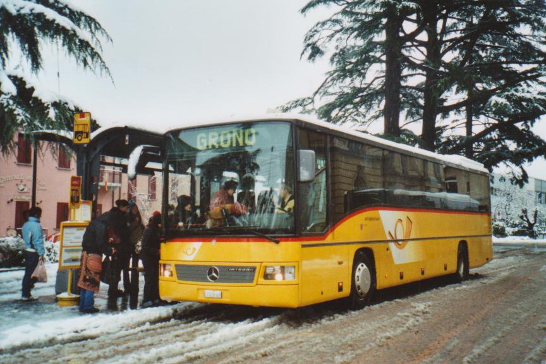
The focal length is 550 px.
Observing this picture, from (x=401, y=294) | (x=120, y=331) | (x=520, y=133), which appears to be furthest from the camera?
(x=520, y=133)

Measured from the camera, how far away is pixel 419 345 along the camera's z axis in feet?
21.4

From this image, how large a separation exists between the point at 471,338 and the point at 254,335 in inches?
108

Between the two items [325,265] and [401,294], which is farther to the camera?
[401,294]

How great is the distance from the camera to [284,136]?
788cm

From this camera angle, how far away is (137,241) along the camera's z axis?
11.0 metres

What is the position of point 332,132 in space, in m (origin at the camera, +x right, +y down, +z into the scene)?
(0.95, -0.80, 8.80)

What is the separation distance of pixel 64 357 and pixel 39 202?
86.5ft

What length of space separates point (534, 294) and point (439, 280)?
3803 mm

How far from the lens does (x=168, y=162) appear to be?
877 centimetres

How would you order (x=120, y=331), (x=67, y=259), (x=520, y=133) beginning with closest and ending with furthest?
(x=120, y=331) → (x=67, y=259) → (x=520, y=133)

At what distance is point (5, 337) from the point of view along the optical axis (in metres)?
7.12

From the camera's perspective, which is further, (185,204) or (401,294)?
(401,294)

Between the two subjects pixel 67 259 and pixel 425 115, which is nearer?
pixel 67 259

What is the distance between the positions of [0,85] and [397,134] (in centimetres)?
1635

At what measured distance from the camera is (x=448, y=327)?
769 centimetres

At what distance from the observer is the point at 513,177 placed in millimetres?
24453

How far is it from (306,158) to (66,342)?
3.92 metres

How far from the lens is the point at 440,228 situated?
1299cm

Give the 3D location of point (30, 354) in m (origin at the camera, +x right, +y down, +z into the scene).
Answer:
(-2.75, 1.96, 6.23)

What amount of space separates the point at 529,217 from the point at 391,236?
193 ft

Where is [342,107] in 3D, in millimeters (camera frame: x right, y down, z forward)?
(2972, -3187, 23344)

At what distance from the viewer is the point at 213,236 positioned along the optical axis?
26.4 ft
